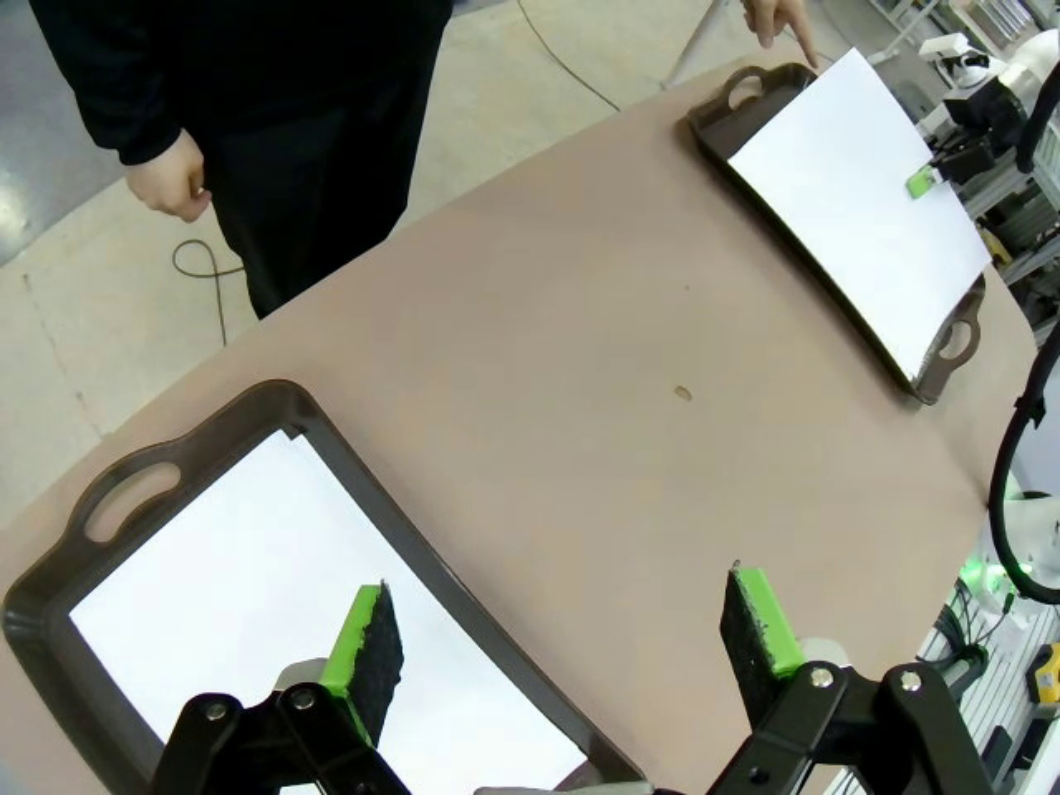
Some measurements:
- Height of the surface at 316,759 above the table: 304mm.
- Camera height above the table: 404mm.
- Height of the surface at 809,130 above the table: 83mm.
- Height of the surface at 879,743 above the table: 328mm.
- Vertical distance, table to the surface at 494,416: 0mm.
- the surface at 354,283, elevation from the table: 0mm.
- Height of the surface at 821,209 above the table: 42mm.
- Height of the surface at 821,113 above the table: 98mm.
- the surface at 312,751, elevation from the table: 302mm.
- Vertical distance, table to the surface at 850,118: 106mm.
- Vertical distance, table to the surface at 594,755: 15mm.
